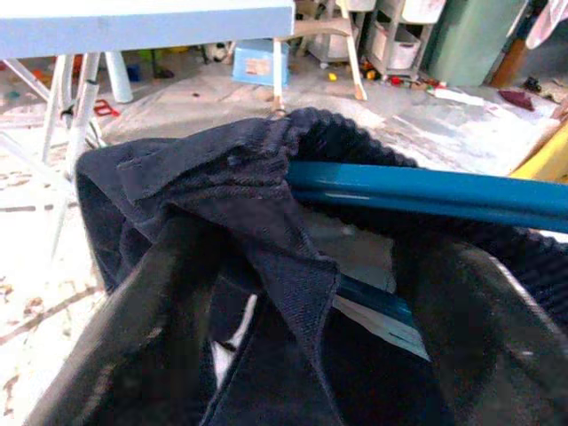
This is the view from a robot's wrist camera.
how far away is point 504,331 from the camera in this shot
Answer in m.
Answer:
0.059
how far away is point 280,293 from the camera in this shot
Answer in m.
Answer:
0.081
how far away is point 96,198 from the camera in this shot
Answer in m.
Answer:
0.109
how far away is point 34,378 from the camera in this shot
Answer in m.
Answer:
0.791
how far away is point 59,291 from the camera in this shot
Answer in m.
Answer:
0.935
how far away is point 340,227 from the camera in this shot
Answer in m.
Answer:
0.102
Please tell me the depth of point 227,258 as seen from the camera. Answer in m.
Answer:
0.088
